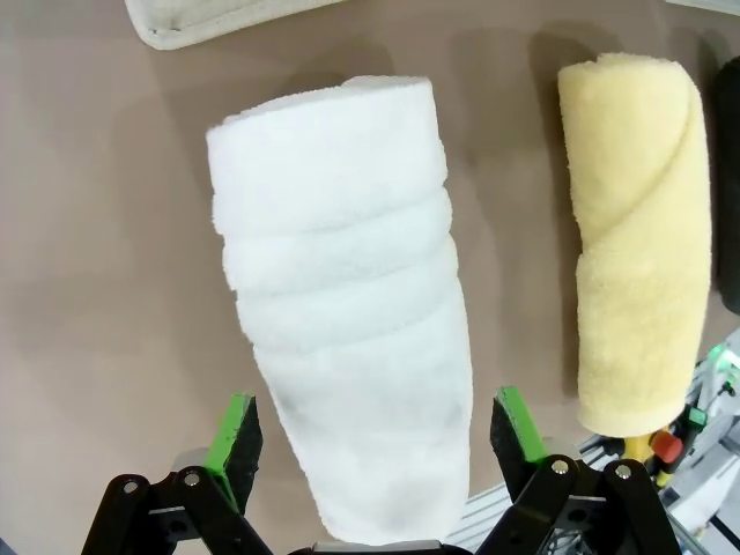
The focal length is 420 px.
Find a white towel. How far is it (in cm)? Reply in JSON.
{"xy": [348, 290], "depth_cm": 13.1}
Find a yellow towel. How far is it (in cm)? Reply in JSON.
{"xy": [642, 231], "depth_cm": 16.7}
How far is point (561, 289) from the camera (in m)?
0.24
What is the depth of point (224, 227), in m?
0.13
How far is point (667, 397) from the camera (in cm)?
19.2
